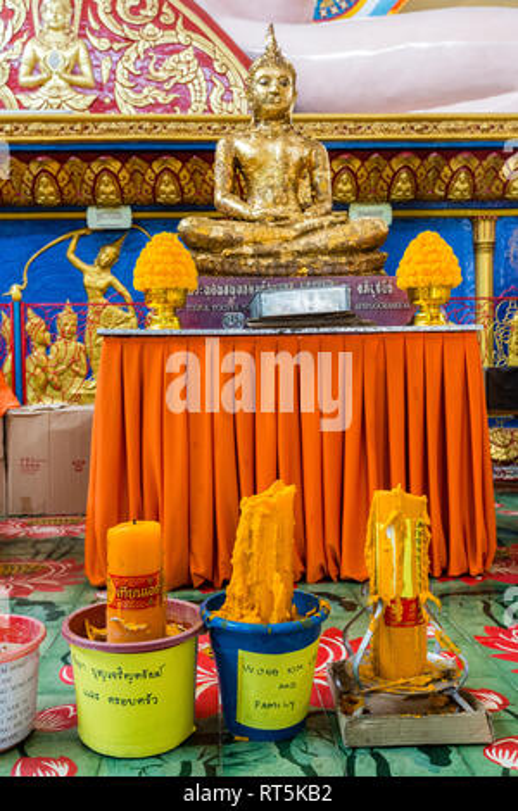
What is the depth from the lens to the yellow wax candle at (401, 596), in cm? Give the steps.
Edge pixels: (396, 487), (396, 681)
Real size across the line of sight ~ 33.8 cm
Size in the image = 681 - 487 = 194 px
Focal length ~ 700 px
Depth = focal length * real size / size in the image = 700 * 33.8 / 194 = 122.0 cm
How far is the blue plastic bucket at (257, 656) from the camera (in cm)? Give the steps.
Edge pixels: (295, 589), (295, 733)
Real size across the line of sight ~ 24.7 cm
Size in the image = 733 - 589 = 144 px
Depth = focal length * real size / size in the image = 700 * 24.7 / 144 = 120.1 cm
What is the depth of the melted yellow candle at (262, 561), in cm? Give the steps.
Edge pixels: (276, 481), (275, 623)
Real size across the line of sight ~ 25.1 cm
Size in the image = sqrt((276 - 275)**2 + (623 - 481)**2) = 142 px
Depth = focal length * real size / size in the image = 700 * 25.1 / 142 = 123.7 cm
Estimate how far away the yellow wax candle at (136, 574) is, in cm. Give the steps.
Edge pixels: (135, 520), (135, 642)
Real size across the line of sight ~ 20.2 cm
Size in the image = 642 - 520 = 122 px
Depth = focal length * real size / size in the image = 700 * 20.2 / 122 = 115.9 cm
